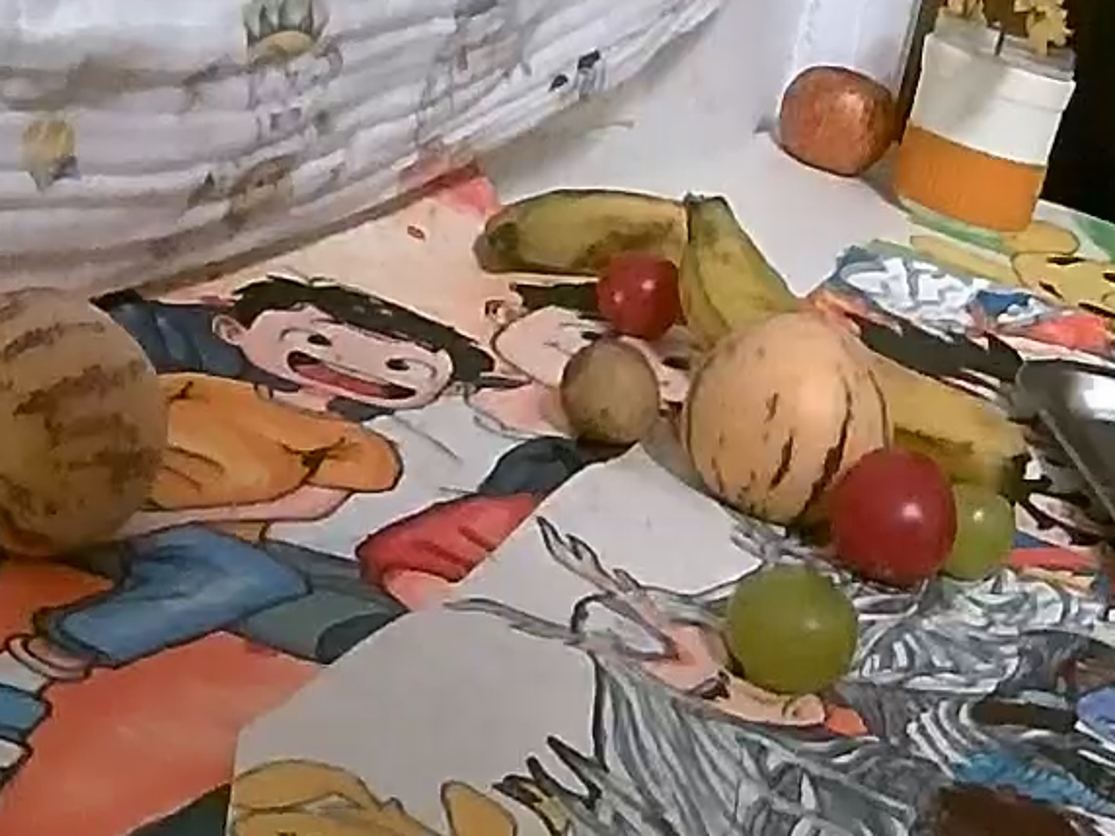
A grasp on the red tomato at [889, 509] requires a jaw opening of about 31 millimeters.
In terms of distance to the camera, between the striped brown melon at [34, 412] and the red tomato at [889, 509] the larger belongs to the red tomato.
